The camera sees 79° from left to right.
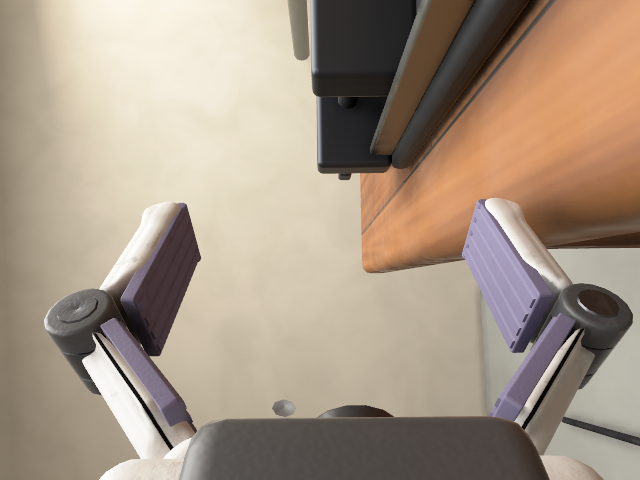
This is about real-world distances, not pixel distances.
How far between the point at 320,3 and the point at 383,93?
0.062 m

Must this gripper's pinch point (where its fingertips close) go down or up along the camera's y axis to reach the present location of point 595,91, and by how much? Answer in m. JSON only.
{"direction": "up", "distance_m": 0.035}

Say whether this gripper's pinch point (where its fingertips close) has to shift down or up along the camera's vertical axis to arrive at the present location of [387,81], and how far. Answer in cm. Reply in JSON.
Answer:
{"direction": "up", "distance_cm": 8.8}

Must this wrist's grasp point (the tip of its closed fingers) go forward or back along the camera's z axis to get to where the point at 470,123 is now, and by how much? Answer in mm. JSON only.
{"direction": "forward", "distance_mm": 49}

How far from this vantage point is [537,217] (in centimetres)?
13.5

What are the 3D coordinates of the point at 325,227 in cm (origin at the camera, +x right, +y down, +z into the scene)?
(3.0, -6.9, 213.1)

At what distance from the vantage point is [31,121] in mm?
2209

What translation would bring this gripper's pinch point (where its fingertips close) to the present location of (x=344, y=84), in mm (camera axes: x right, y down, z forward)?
(10, -87, 91)

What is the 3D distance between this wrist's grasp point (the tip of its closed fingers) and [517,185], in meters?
0.070

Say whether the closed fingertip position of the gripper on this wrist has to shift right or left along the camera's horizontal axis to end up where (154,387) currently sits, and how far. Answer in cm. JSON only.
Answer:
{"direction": "left", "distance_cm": 3.7}

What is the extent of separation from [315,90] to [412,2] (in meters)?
0.073

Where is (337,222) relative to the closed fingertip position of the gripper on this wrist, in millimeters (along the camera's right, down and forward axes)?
(93, -93, 1997)

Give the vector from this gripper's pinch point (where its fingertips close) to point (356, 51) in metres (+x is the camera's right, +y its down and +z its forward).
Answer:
(0.017, -0.102, 0.081)

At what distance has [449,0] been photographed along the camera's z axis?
0.138m

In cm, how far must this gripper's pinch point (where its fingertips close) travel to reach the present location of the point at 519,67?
8.9

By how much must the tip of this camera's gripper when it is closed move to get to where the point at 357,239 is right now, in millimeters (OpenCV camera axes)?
(202, 1, 1986)

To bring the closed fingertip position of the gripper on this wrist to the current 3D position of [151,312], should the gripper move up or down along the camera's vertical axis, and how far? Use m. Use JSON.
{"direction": "down", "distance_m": 0.023}

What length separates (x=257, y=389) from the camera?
2.038 metres

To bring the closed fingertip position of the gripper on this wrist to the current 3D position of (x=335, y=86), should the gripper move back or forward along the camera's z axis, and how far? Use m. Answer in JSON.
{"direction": "forward", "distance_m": 0.093}

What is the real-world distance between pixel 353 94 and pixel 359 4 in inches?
1.90
